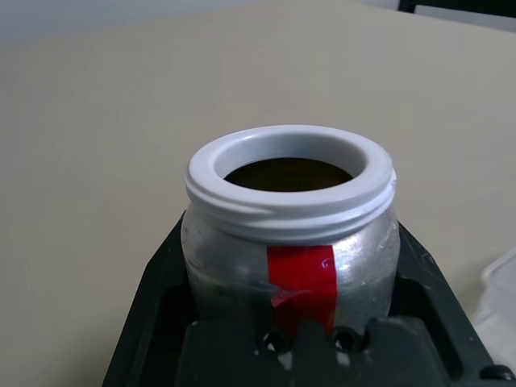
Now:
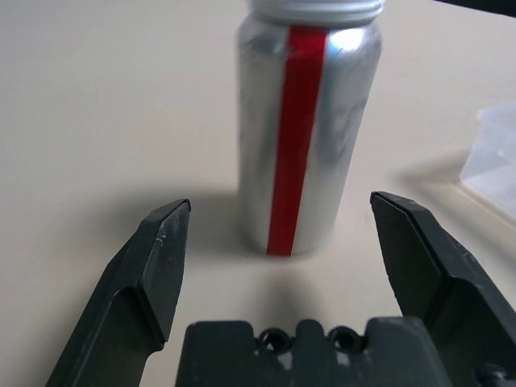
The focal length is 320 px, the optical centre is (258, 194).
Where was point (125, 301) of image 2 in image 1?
on the gripper
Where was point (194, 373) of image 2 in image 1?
on the gripper
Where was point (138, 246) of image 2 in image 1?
on the gripper
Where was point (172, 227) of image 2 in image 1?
on the gripper
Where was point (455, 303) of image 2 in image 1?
on the gripper
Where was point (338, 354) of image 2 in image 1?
on the gripper
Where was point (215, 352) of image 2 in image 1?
on the gripper
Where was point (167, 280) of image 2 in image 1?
on the gripper
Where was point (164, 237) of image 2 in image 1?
on the gripper
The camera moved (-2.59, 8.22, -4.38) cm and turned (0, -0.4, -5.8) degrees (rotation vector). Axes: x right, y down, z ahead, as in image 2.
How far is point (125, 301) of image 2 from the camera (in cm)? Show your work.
Match in image 1: it moves with the camera, so can't triangulate
Depth ≈ 7.5 cm
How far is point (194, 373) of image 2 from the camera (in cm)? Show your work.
Match in image 1: it moves with the camera, so can't triangulate
Depth ≈ 5.7 cm
